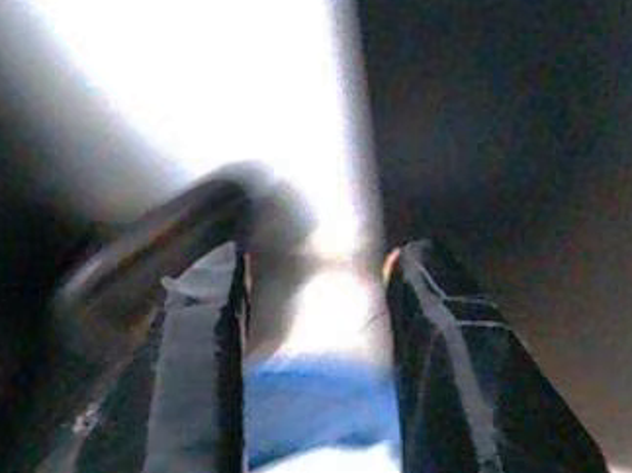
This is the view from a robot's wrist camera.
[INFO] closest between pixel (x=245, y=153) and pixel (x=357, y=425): pixel (x=357, y=425)
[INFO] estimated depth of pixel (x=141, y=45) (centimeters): 68.1
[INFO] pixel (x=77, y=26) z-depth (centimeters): 68.9
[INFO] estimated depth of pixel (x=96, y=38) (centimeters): 69.3
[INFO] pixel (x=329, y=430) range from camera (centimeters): 60.2
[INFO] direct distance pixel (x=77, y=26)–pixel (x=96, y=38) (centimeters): 2.0
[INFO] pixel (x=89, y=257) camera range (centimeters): 71.7
